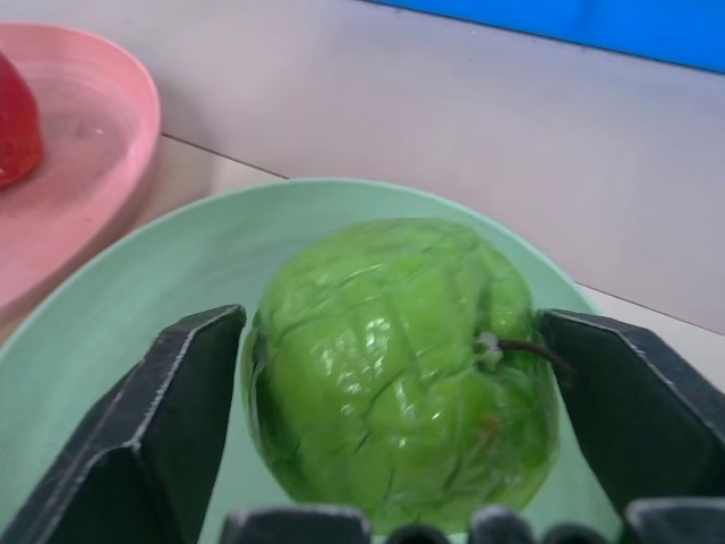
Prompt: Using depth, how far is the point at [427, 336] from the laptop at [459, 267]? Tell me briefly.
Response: This photo doesn't show any laptop.

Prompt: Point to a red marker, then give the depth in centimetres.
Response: This image doesn't seem to have a red marker in it.

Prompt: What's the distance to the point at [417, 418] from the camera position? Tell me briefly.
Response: I'd estimate 7.4 centimetres.

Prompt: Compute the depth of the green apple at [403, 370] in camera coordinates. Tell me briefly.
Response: It's about 7.6 centimetres away.

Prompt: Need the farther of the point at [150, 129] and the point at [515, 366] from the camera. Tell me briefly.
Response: My answer is the point at [150, 129].

